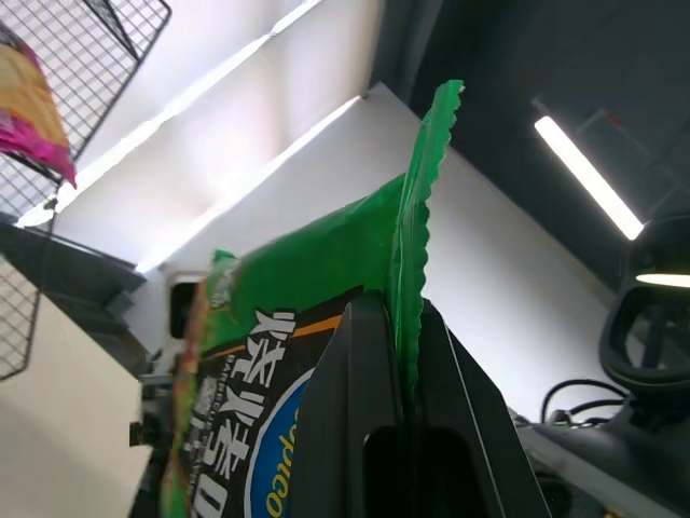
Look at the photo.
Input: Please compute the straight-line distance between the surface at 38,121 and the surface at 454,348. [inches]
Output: Estimated: 14.5 inches.
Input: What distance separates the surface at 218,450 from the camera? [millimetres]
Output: 135 millimetres from the camera.
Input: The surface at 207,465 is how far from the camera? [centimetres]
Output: It's 13.9 centimetres away.
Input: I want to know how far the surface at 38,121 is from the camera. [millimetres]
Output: 314 millimetres.
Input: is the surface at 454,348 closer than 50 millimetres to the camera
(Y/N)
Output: N
